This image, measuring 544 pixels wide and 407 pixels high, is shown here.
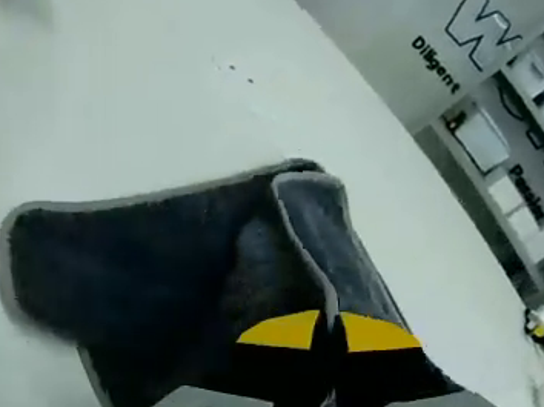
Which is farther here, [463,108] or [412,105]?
[412,105]

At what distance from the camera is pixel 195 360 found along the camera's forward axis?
18.7 cm

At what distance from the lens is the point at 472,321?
0.48m

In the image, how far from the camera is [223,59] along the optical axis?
1.377 ft

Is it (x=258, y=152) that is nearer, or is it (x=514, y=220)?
(x=258, y=152)

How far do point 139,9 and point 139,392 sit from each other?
0.42 meters

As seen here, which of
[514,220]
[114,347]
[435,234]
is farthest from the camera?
[514,220]

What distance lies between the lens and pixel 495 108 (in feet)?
6.34

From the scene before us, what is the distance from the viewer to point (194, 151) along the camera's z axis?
29.8cm

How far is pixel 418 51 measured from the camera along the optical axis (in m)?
2.11

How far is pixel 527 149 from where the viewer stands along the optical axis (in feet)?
6.19

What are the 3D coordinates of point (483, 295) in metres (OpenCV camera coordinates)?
(0.448, 0.217, 0.583)

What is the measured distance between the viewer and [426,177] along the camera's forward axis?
0.74 m

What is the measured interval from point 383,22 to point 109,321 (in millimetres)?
2631

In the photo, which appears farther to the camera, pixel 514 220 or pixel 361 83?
pixel 514 220

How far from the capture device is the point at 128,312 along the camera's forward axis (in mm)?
178

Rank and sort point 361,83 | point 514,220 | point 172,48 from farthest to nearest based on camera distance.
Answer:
1. point 514,220
2. point 361,83
3. point 172,48

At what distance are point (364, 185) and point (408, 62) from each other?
86.14 inches

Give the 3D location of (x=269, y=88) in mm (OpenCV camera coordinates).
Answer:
(-6, -169, 461)

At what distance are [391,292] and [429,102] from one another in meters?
2.29

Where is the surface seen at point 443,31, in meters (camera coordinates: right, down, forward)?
(1.264, -1.287, 1.950)

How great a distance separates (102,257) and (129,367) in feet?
0.23

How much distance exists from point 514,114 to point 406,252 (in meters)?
2.23
